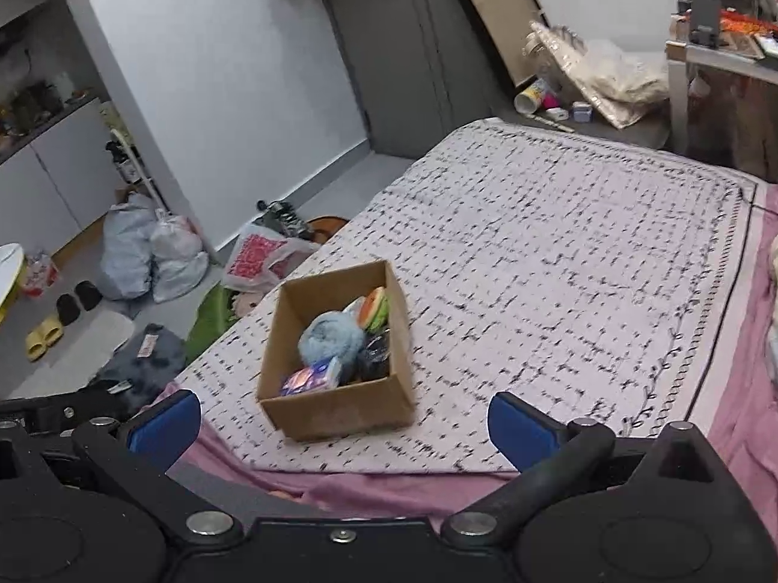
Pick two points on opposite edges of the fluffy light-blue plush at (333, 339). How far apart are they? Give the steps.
Physical span ≈ 8.1 cm
Opposite edges: (301, 336), (363, 343)
Span in the image = √((363 − 301)² + (343 − 336)²) = 62 px
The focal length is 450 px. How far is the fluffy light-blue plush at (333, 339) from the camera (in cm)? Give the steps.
Distance = focal length × physical span ÷ span in the image = 450 × 8.1 ÷ 62 = 58.8 cm
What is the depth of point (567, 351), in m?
0.476
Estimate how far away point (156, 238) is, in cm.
156.0
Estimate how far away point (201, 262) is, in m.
1.654
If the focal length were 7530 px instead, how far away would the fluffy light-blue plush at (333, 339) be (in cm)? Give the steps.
Distance = focal length × physical span ÷ span in the image = 7530 × 8.1 ÷ 62 = 983.8 cm
